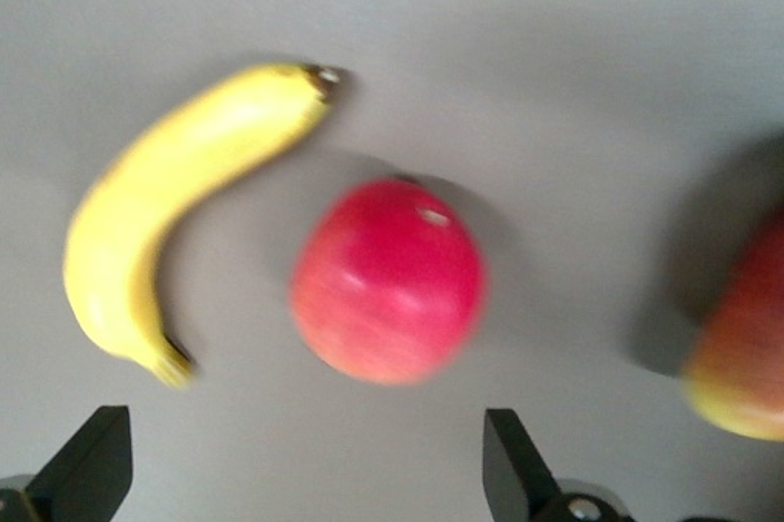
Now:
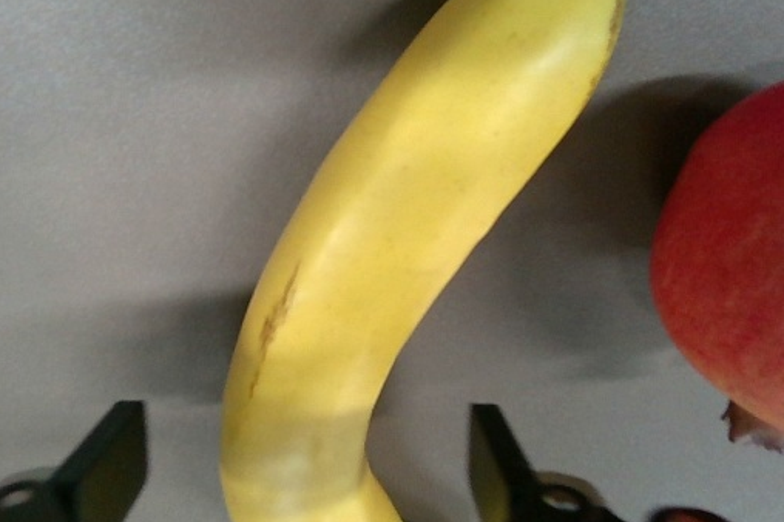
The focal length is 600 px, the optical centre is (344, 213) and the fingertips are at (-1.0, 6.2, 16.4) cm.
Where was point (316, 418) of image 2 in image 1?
[116, 235]
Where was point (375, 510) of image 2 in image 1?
[139, 305]
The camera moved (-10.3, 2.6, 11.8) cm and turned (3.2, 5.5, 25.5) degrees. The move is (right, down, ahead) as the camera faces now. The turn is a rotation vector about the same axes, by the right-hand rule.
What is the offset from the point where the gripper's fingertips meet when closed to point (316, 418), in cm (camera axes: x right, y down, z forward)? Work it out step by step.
Match in image 1: (116, 235)
Lens distortion: small
Without the rotation = (116, 235) rotated by (-3.2, -5.5, -25.5) degrees = (88, 383)
Shift in x = 88 - 316 = -228 px
Pixels from centre = 88 - 344 = -256 px
Depth = (focal length * move right - pixels from centre * move ahead) / shift = (600 * (-10.3) - (-256) * 11.8) / (-228) = (-6180 - (-3020.8)) / (-228) = -3159.2 / (-228) = 13.9 cm
Right of the camera = (x - centre x) * depth / focal length = (316 - 344) * 13.9 / 600 = -0.6 cm
Down from the camera = (y - centre y) * depth / focal length = (418 - 213) * 13.9 / 600 = 4.7 cm
Offset = (right, down, depth) - fingertips = (-0.6, 4.7, 13.9) - (-1.0, 6.2, 16.4) = (0.4, -1.5, -2.5) cm
Would the fingertips close on that exact spot? maybe
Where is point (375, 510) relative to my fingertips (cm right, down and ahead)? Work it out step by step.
Match in image 1: (139, 305)
Lens distortion: small
Without the rotation = (139, 305) rotated by (-3.2, -5.5, -25.5) degrees = (142, 439)
Shift in x = 142 - 375 = -233 px
Pixels from centre = 142 - 344 = -202 px
Depth = (focal length * move right - pixels from centre * move ahead) / shift = (600 * (-10.3) - (-202) * 11.8) / (-233) = (-6180 - (-2383.6)) / (-233) = -3796.4 / (-233) = 16.3 cm
Right of the camera = (x - centre x) * depth / focal length = (375 - 344) * 16.3 / 600 = 0.8 cm
Down from the camera = (y - centre y) * depth / focal length = (510 - 213) * 16.3 / 600 = 8.1 cm
Offset = (right, down, depth) - fingertips = (0.8, 8.1, 16.3) - (-1.0, 6.2, 16.4) = (1.8, 1.9, -0.1) cm
Would the fingertips close on that exact spot? no
